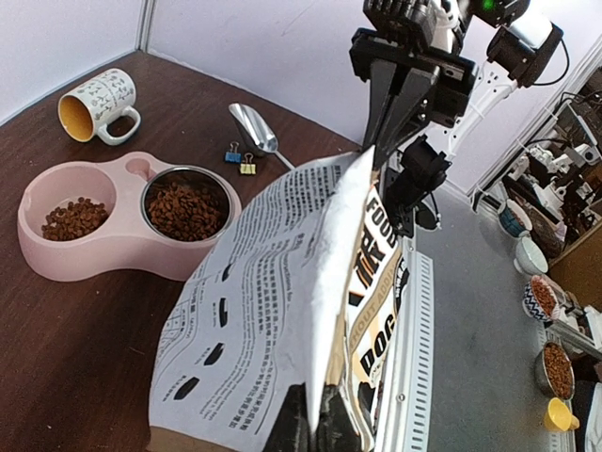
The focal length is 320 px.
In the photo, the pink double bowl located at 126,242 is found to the left of the gripper.
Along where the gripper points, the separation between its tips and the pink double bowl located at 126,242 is 216 millimeters.
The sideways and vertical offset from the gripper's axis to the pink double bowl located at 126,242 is 206 millimeters left and 49 millimeters down.
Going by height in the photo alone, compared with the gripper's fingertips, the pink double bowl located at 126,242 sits higher.
